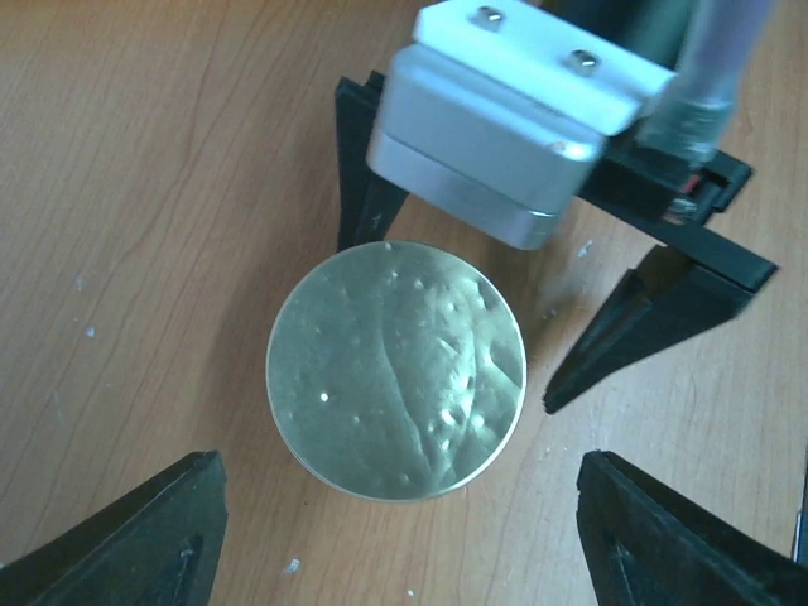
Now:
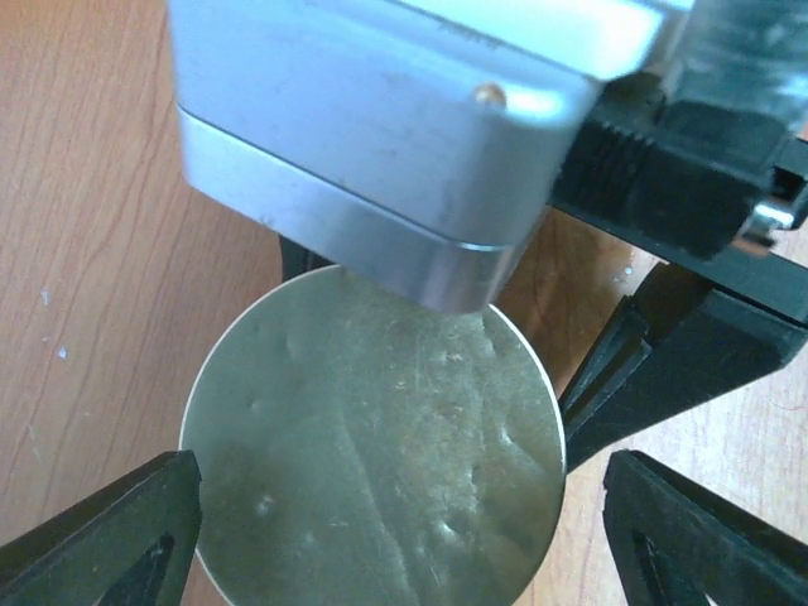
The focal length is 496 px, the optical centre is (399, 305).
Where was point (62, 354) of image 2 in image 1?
[91, 333]
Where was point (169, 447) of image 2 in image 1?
[181, 418]
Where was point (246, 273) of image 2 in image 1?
[259, 282]
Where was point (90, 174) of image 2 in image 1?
[129, 186]
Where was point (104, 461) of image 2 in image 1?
[121, 426]
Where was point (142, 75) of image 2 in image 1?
[183, 110]
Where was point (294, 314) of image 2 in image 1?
moved
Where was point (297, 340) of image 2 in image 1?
moved
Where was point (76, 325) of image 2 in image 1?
[105, 310]
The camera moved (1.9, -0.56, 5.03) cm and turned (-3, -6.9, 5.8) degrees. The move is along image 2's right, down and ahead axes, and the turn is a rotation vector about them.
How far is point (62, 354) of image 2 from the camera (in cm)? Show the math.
Same point in image 1: (91, 333)
Lens distortion: small
Without the rotation = (91, 333) rotated by (3, 6.9, -5.8) degrees = (172, 332)
Parallax in x = 172 - 62 = 110 px
Pixels from centre = 172 - 399 = -227 px
Depth = (focal length · move right - pixels from centre · move ahead) / parallax = (496 · 1.9 - (-227) · 5.03) / 110 = (942.4 - (-1141.81)) / 110 = 2084.21 / 110 = 18.9 cm
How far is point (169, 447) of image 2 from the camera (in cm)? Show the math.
Same point in image 1: (181, 418)
Lens distortion: small
Without the rotation = (181, 418) rotated by (3, 6.9, -5.8) degrees = (261, 404)
Parallax in x = 261 - 169 = 92 px
Pixels from centre = 261 - 399 = -138 px
Depth = (focal length · move right - pixels from centre · move ahead) / parallax = (496 · 1.9 - (-138) · 5.03) / 92 = (942.4 - (-694.14)) / 92 = 1636.54 / 92 = 17.8 cm
